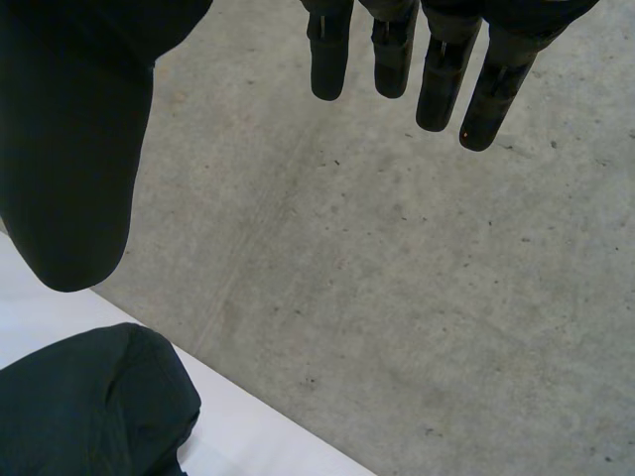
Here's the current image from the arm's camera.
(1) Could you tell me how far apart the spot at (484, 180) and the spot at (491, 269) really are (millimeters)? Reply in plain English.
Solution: Approximately 139 millimetres.
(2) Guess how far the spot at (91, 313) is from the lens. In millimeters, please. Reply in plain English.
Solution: Close to 678 millimetres.
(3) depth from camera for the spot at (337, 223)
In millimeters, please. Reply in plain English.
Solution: Depth: 661 millimetres.
